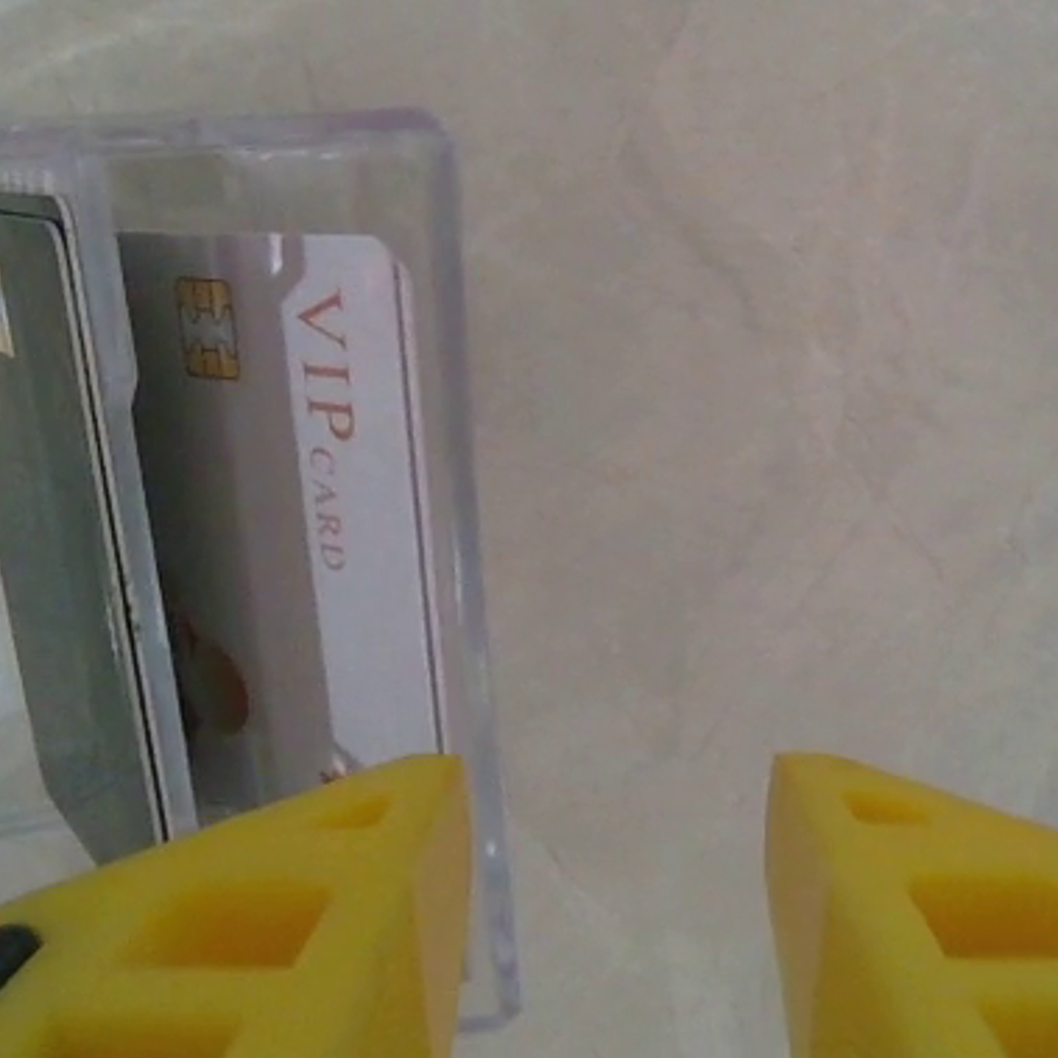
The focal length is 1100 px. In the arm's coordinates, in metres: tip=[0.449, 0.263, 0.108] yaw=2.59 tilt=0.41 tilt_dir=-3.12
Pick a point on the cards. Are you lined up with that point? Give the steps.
Cards: at (294, 568)
Going straight down, the gripper lands at: (425, 505)
Offset right in the image ≈ -0.022 m
Offset up in the image ≈ 0.010 m (measured parallel to the ground, though from here the point appears below the landing spot)
Image right, in the arm's axes = (cos(yaw), sin(yaw)) = (cos(2.59), sin(2.59)) = (-0.852, 0.524)
Image up, in the arm's axes = (-sin(yaw), cos(yaw)) = (-0.524, -0.852)
Move = offset right × image right + offset up × image up = -0.022 × (-0.852, 0.524) + 0.010 × (-0.524, -0.852) = (0.014, -0.020) m
New position = tip + move = (0.449, 0.263) + (0.014, -0.020) = (0.463, 0.243) m
Length of the move = √(0.014² + (-0.020)²) = 0.024 m
Lined up (within 0.02 m)? 0.024 ≥ 0.02, so no
